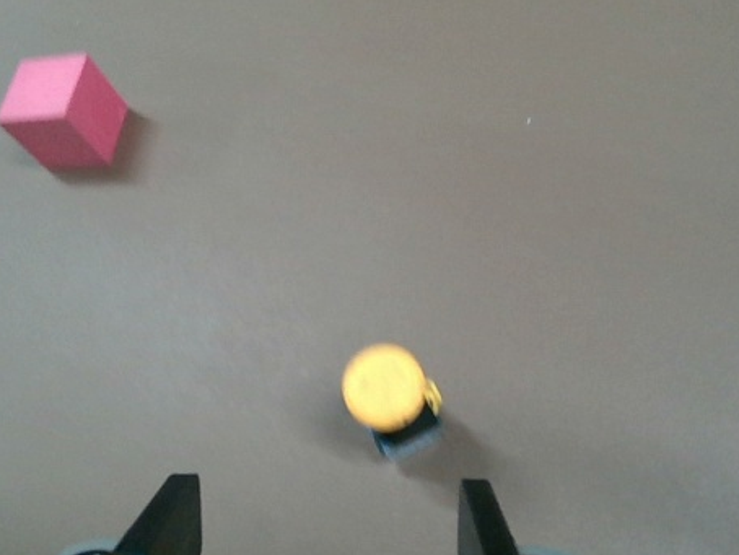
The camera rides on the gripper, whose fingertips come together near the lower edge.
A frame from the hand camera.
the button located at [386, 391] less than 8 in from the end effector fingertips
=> yes
